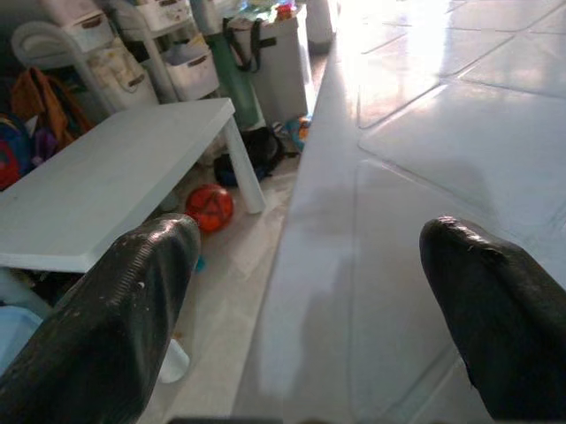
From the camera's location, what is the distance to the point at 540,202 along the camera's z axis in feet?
0.428

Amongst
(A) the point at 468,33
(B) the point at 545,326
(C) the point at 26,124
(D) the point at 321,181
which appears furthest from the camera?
(C) the point at 26,124

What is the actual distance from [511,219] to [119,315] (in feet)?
0.414

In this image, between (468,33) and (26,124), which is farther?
(26,124)

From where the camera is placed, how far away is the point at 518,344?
6.5 centimetres

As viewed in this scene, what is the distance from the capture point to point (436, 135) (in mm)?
184

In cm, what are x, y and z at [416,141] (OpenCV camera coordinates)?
(6.6, -3.5, 18.3)

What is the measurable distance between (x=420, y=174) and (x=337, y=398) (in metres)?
0.101

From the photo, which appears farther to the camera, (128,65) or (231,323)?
(128,65)

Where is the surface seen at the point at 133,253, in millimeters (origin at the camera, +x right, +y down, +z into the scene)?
(-31, 9, 73)

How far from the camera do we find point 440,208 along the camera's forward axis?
138mm

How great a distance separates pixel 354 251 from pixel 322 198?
3.7cm

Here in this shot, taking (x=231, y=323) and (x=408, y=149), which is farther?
(x=231, y=323)

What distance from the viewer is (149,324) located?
0.072 m

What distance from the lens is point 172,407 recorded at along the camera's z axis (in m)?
0.820

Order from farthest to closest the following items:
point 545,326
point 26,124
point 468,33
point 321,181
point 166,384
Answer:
1. point 26,124
2. point 166,384
3. point 468,33
4. point 321,181
5. point 545,326

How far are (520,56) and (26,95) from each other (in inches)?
50.07

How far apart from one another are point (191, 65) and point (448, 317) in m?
1.413

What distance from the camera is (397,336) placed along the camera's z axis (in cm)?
10.1

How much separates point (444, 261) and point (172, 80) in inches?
56.11

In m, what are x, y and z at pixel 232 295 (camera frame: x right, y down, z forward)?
(-0.152, 0.239, 1.011)

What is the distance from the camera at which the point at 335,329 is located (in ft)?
0.377

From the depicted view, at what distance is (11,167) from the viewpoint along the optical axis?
978 mm
